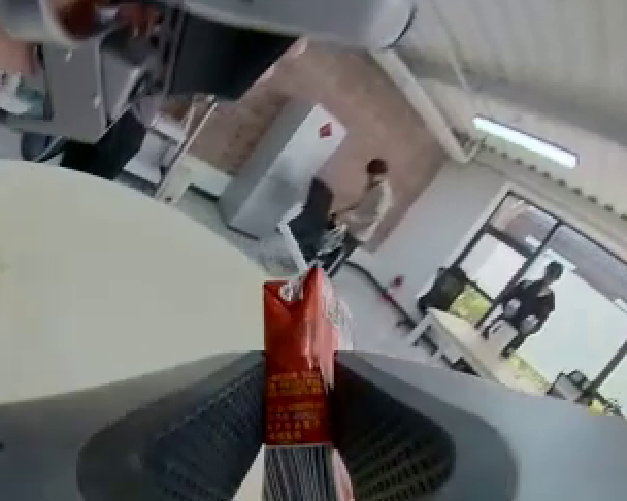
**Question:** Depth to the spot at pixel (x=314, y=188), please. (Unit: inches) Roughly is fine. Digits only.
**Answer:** 117

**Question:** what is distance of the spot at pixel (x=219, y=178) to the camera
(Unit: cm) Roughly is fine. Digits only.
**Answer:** 351

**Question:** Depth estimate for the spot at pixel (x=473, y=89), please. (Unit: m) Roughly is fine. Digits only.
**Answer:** 2.94

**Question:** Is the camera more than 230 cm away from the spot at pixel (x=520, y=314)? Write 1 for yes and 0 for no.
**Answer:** 1

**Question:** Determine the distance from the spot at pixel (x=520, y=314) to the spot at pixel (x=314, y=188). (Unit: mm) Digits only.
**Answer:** 2542

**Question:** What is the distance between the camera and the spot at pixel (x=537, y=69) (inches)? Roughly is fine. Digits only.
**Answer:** 85

